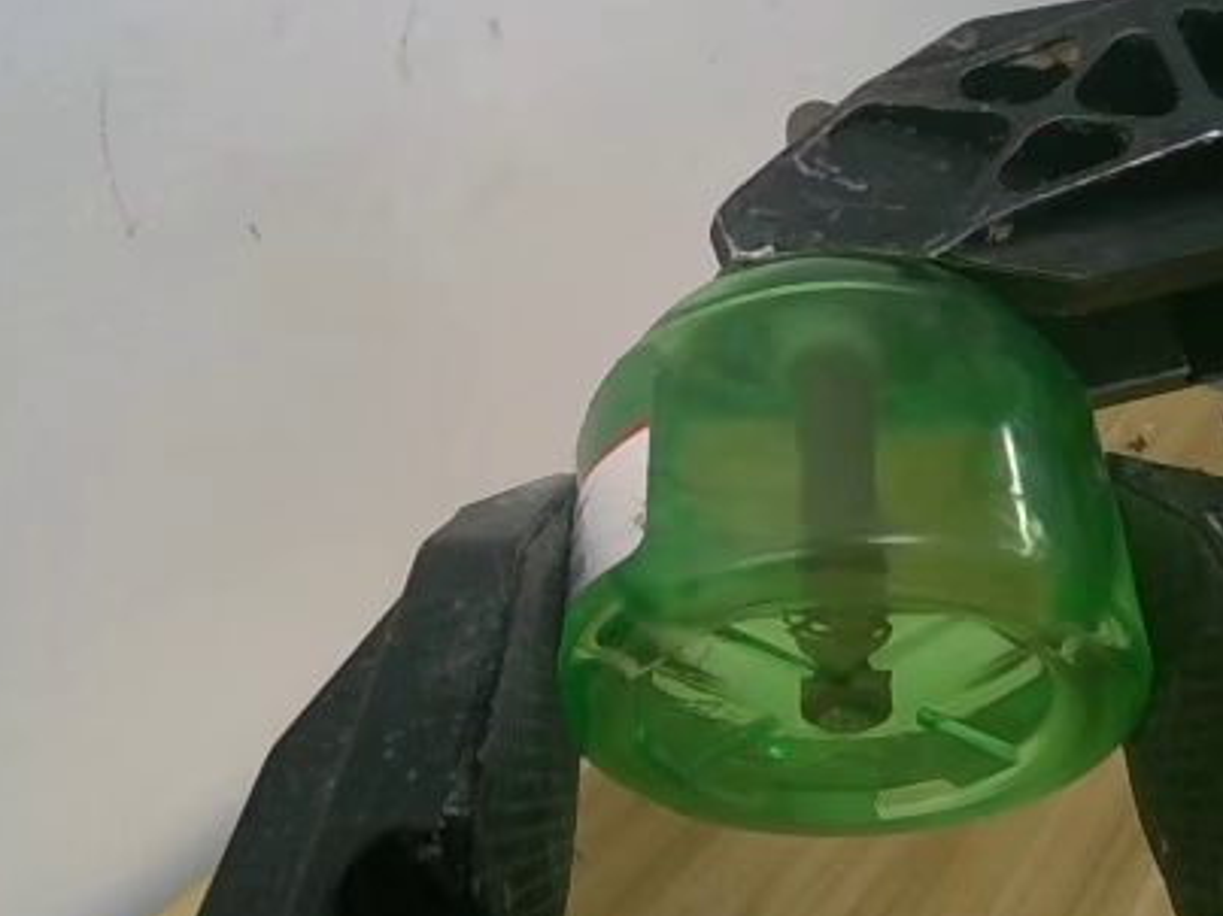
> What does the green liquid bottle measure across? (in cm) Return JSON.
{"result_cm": 3.6}
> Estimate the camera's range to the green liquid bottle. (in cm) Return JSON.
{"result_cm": 7.4}
